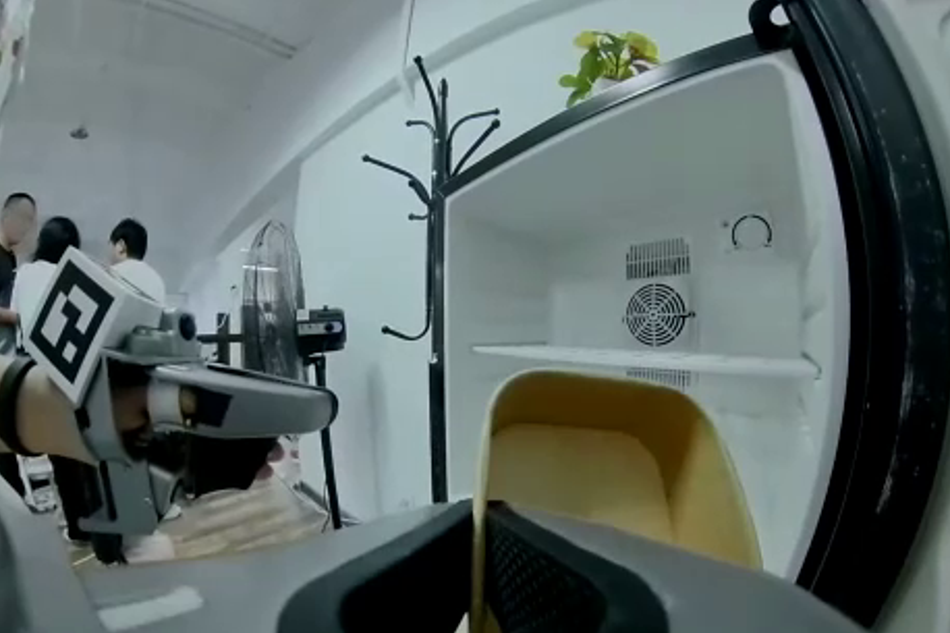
measured depth of the fan grille at [658, 314]:
14.4 in
breadth of the fan grille at [658, 314]:
3.0 in
